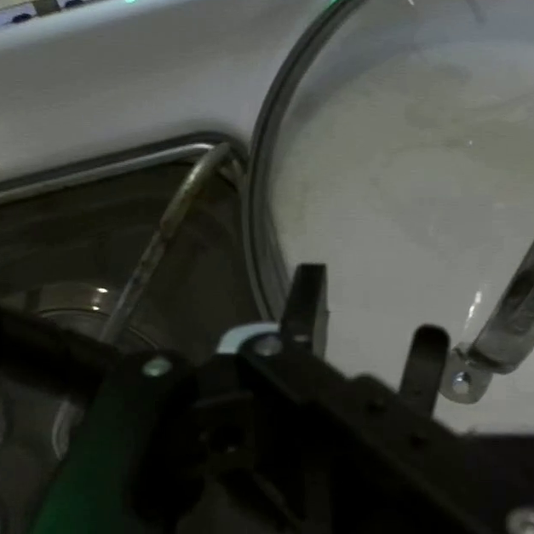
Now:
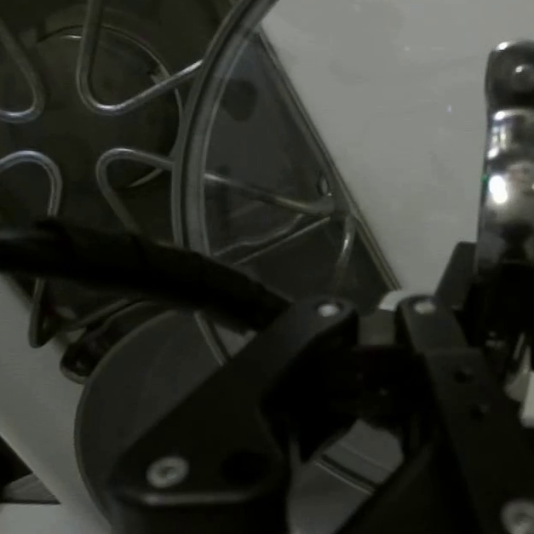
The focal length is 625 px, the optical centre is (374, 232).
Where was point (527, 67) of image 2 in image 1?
moved
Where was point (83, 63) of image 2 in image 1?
[70, 407]
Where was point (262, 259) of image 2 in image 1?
out of view
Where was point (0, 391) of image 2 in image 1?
out of view
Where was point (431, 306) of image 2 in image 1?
on the gripper
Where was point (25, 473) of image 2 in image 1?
out of view
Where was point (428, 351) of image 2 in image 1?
on the gripper
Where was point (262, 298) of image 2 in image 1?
on the gripper
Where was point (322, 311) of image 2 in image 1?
on the gripper
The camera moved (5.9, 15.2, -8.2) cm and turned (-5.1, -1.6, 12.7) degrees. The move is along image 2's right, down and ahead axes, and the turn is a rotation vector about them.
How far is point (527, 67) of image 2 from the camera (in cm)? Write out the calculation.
Match in image 1: it moved, so can't triangulate
Depth by eye ≈ 14.9 cm
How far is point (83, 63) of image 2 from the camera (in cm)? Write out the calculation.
Match in image 1: (70, 407)
Lens distortion: small
Corrected for the turn = (70, 407) rotated by (5.1, 1.6, -12.7) degrees = (136, 405)
Shift in y = 405 - 63 = 342 px
Pixels from centre = 405 - 232 = 173 px
Depth = (focal length * move down - pixels from centre * move ahead) / shift = (625 * 15.2 - 173 * (-8.2)) / 342 = (9500 - (-1418.6)) / 342 = 10918.6 / 342 = 31.9 cm
